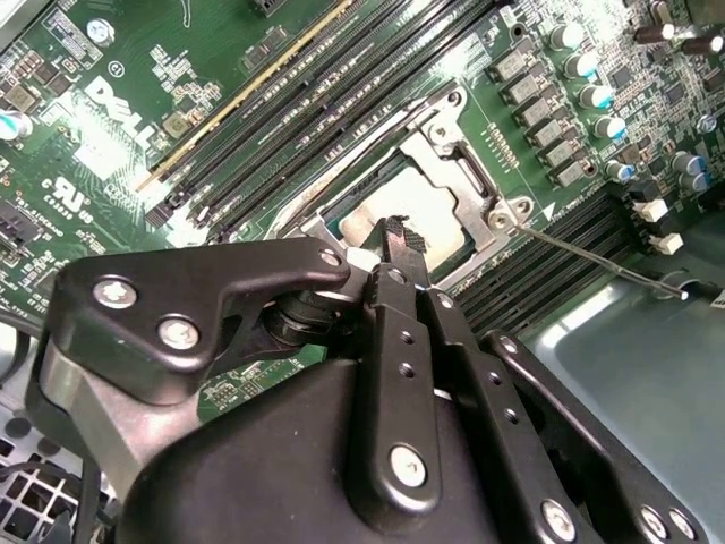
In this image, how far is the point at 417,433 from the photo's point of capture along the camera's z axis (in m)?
0.073

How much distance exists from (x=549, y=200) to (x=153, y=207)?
0.532 feet

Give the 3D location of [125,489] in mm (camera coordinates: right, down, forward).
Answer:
(-34, 32, 64)

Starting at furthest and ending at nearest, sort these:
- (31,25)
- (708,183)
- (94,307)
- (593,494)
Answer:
(708,183), (31,25), (593,494), (94,307)

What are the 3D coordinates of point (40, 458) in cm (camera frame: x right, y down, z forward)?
(-15.6, 9.2, 21.6)

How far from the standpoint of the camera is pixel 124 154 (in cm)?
16.2

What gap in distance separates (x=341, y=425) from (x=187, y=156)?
12.6cm

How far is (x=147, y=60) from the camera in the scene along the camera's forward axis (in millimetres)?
151

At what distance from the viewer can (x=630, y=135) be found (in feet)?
0.611

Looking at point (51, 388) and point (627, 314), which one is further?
point (627, 314)

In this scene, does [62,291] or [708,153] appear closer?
[62,291]

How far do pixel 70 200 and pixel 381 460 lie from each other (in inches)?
6.28

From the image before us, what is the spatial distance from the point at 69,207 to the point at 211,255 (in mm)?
108

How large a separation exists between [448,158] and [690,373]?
123 millimetres

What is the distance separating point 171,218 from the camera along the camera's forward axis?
171 millimetres

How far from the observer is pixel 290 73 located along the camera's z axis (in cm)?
15.7

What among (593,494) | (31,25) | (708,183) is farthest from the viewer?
(708,183)

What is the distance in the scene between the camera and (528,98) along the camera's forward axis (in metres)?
0.172

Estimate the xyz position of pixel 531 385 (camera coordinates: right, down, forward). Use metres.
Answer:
(0.042, 0.029, 0.109)

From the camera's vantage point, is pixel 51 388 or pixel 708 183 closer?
pixel 51 388

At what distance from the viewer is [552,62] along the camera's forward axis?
170mm

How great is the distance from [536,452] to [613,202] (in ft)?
0.484

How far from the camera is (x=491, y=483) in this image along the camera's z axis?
0.076m
